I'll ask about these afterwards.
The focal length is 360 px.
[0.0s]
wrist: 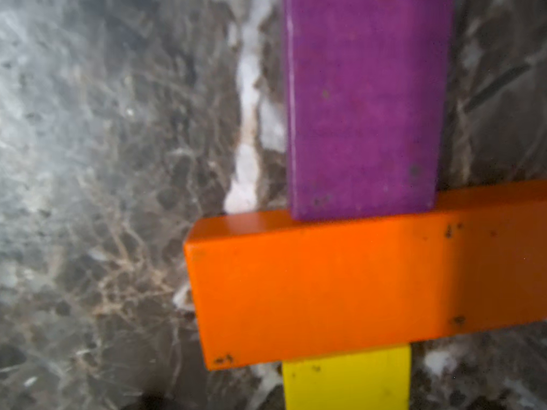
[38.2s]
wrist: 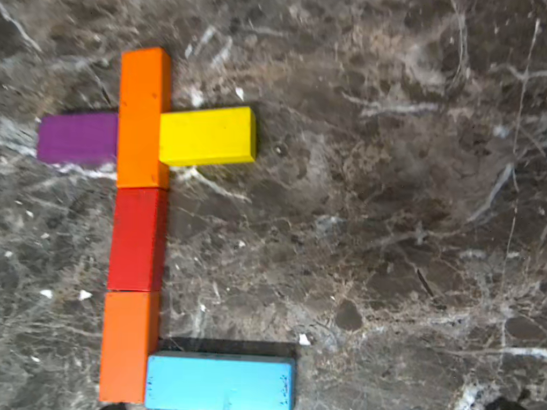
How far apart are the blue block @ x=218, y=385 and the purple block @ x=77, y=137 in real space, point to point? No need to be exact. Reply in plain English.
The estimated distance from the purple block @ x=77, y=137 to the blue block @ x=218, y=385 is 18 centimeters.
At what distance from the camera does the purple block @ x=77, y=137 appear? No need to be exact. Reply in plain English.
From the lens, the purple block @ x=77, y=137 is about 26 centimeters away.
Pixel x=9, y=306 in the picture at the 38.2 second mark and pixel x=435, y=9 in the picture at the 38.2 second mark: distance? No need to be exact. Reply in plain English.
The Euclidean distance from pixel x=9, y=306 in the picture at the 38.2 second mark to pixel x=435, y=9 in the picture at the 38.2 second mark measures 34 centimeters.
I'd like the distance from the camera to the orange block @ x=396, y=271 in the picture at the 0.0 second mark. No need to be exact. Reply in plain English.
Measured from the camera, the orange block @ x=396, y=271 in the picture at the 0.0 second mark is 7 centimeters away.
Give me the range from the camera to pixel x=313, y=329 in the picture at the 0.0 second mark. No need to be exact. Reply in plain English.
By my estimate, pixel x=313, y=329 in the picture at the 0.0 second mark is 8 centimeters from the camera.
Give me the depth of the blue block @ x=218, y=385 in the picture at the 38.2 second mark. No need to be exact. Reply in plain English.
The z-distance from the camera to the blue block @ x=218, y=385 in the picture at the 38.2 second mark is 21 centimeters.
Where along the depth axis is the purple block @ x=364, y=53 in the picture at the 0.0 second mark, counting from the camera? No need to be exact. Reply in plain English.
The depth of the purple block @ x=364, y=53 in the picture at the 0.0 second mark is 6 centimeters.
